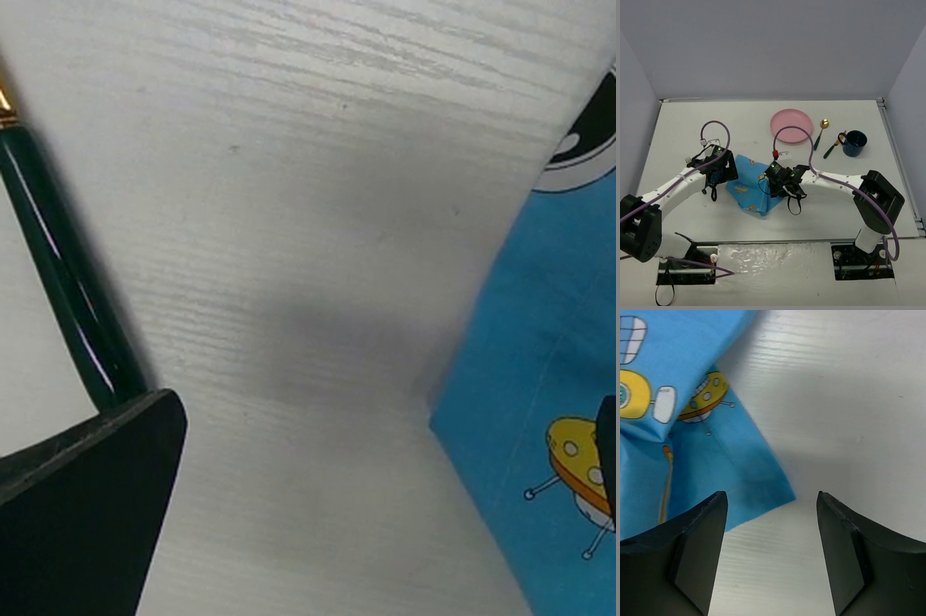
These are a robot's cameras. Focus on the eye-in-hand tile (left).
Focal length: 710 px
<question>How far must the end effector move forward until its tips are level with the fork at (44, 244)? (in inches) Digits only.</question>
<answer>2.0</answer>
<question>How far do the fingertips need to slide left or right to match up with the fork at (44, 244)? (in inches) Digits only. Positive means right.</question>
<answer>-3.6</answer>
